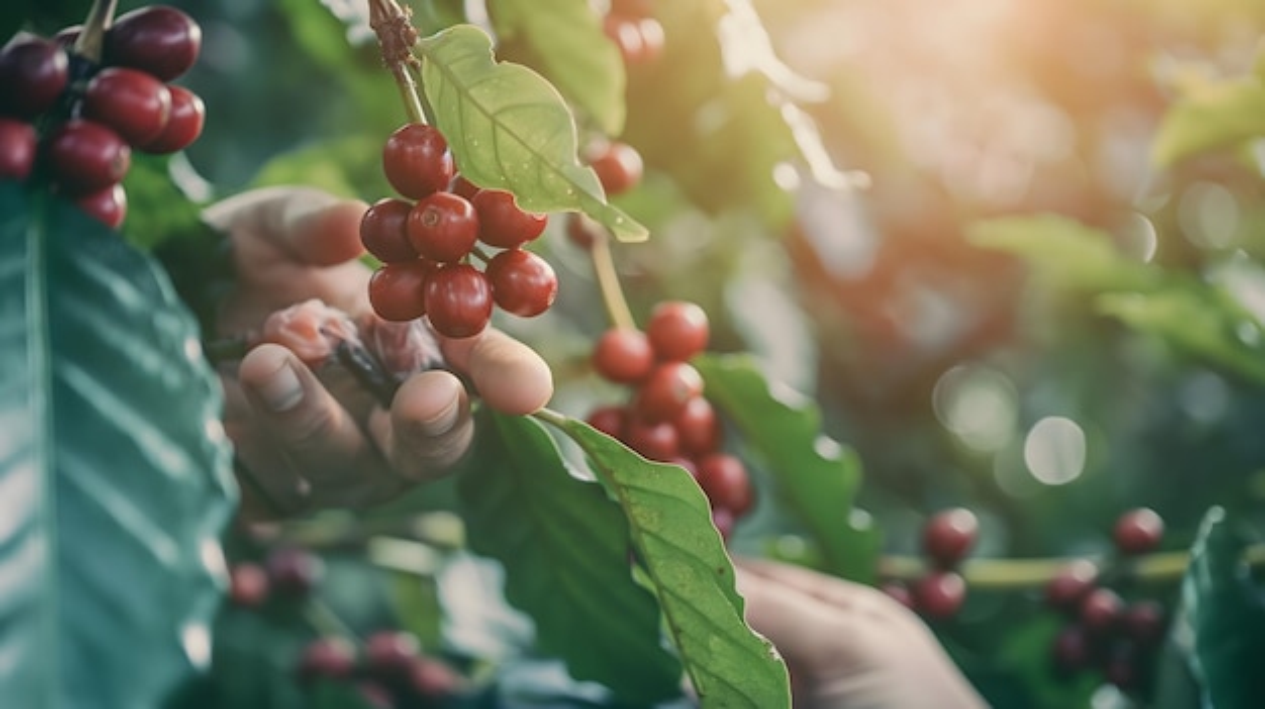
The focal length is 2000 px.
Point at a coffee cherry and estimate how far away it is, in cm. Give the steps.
Pixel: (128, 104)
Opposite edges: (87, 85), (166, 120)
Size in pixels = √((166 − 87)² + (120 − 85)²) = 86 px
True size ≈ 1.6 cm
Depth = focal length × true size ÷ size in pixels = 2000 × 1.6 ÷ 86 = 37.2 cm
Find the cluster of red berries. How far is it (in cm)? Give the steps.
Pixel: (671, 404)
Opposite edges: (633, 328), (732, 528)
Size in pixels = √((732 − 633)² + (528 − 328)²) = 223 px
True size ≈ 5.5 cm
Depth = focal length × true size ÷ size in pixels = 2000 × 5.5 ÷ 223 = 49.3 cm
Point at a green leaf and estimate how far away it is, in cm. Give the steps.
Pixel: (512, 130)
Opposite edges: (423, 39), (621, 239)
Size in pixels = √((621 − 423)² + (239 − 39)²) = 281 px
True size ≈ 5.0 cm
Depth = focal length × true size ÷ size in pixels = 2000 × 5.0 ÷ 281 = 35.6 cm
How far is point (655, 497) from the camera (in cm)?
38.8
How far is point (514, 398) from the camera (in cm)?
37.7
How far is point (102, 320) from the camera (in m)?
0.34
